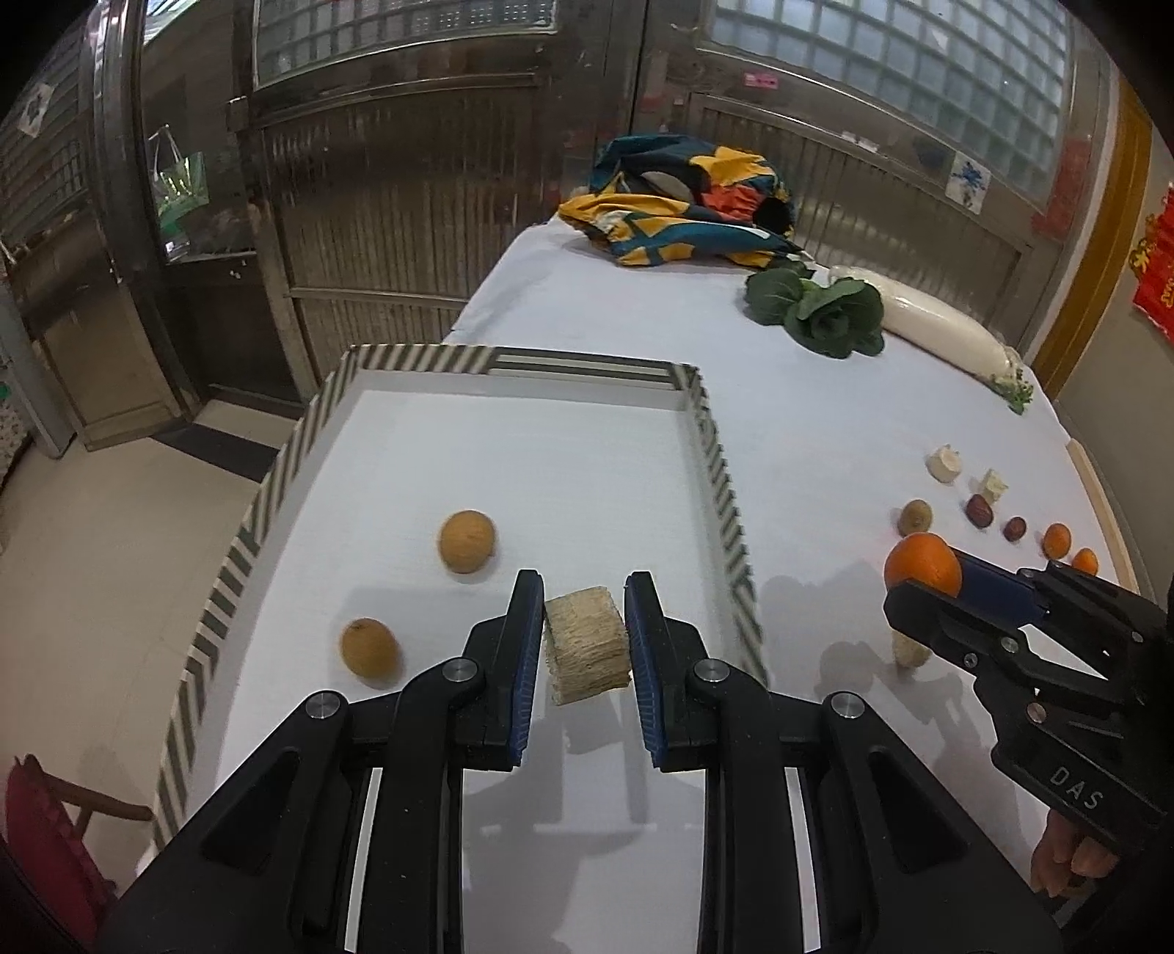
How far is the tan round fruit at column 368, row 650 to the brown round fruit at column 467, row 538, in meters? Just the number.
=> 0.064
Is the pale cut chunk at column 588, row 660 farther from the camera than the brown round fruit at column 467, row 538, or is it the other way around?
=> brown round fruit
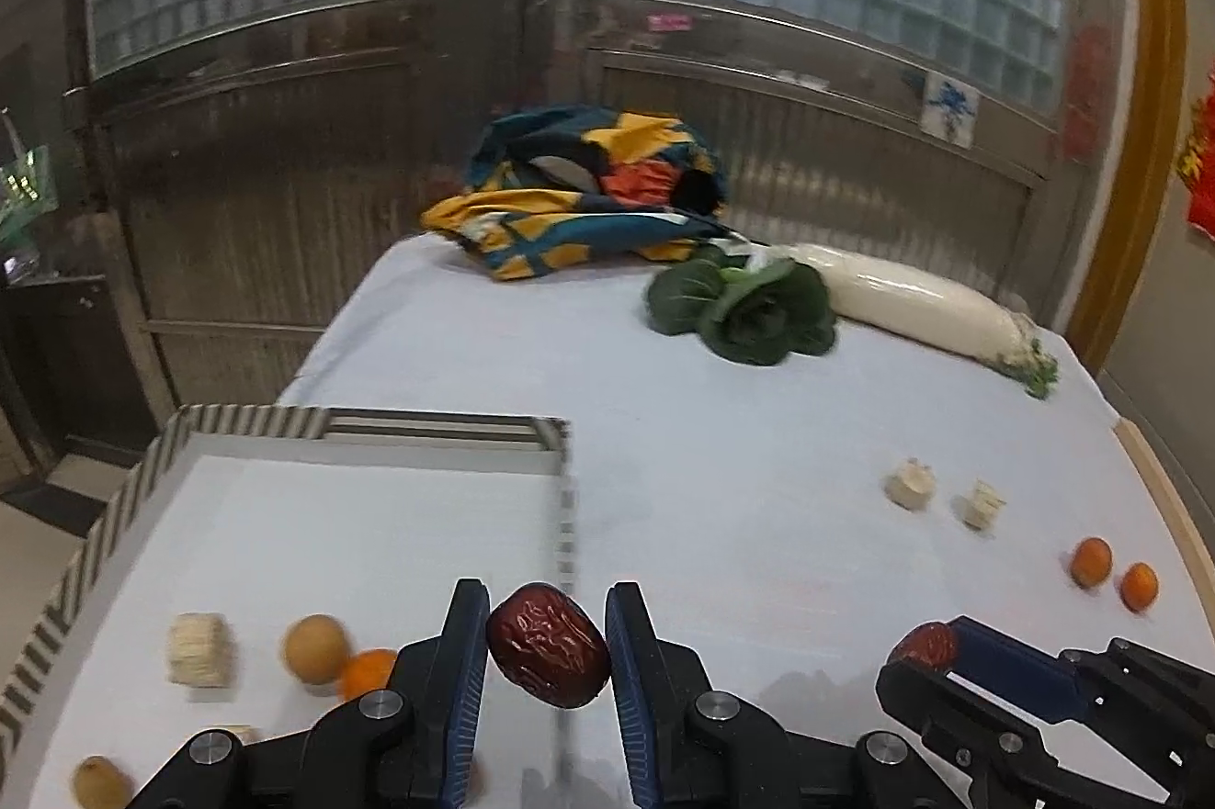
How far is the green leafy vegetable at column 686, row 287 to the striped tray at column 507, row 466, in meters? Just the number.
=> 0.236
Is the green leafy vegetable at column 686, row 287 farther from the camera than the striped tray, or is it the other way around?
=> green leafy vegetable
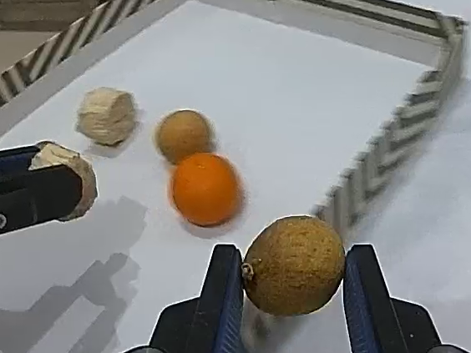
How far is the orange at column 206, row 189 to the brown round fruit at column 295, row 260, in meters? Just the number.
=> 0.108
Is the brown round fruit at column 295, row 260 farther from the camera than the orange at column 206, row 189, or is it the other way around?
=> orange
